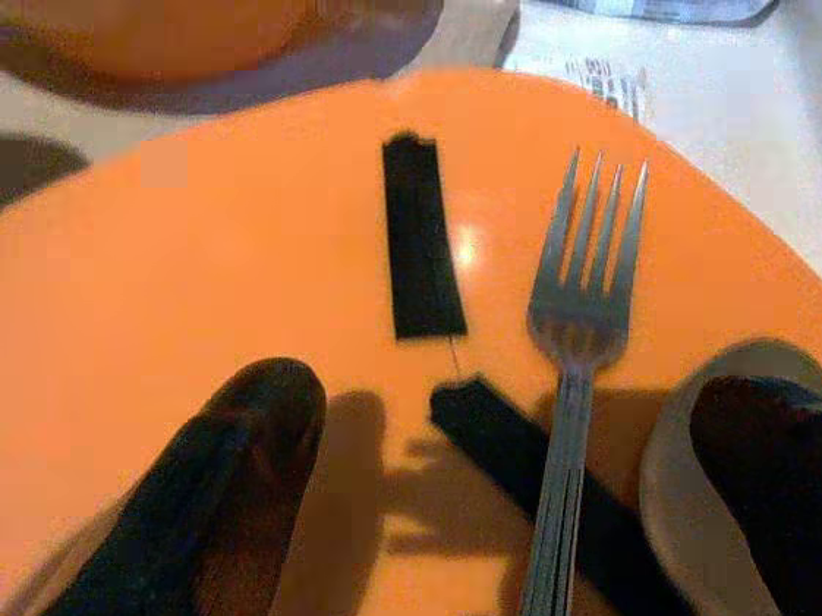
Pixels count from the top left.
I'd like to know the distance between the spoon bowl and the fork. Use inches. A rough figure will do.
1 inch.
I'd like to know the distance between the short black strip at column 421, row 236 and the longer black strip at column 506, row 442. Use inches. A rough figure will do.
2 inches.
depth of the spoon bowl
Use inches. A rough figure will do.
4 inches.
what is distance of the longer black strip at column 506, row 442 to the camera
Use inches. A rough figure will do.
5 inches.
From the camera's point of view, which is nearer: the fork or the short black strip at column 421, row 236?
The fork.
